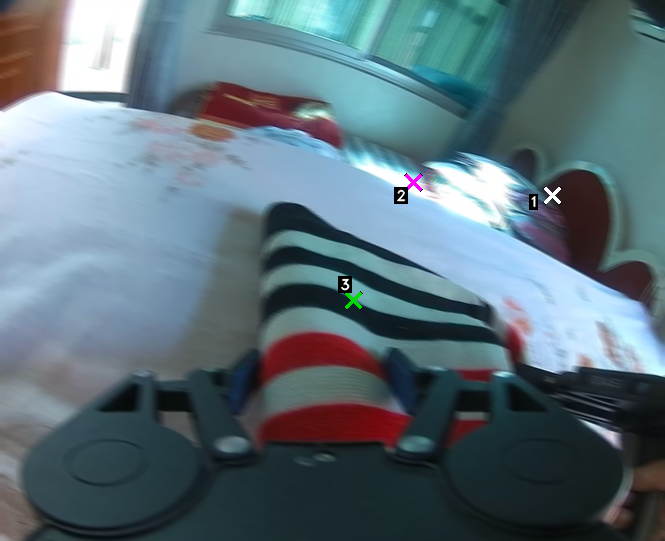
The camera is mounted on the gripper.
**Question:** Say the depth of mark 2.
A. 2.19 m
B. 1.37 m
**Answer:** B

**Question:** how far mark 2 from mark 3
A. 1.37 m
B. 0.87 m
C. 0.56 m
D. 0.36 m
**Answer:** A

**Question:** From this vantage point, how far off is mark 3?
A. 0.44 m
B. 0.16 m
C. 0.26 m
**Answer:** B

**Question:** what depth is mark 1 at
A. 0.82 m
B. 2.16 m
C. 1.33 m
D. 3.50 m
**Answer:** C

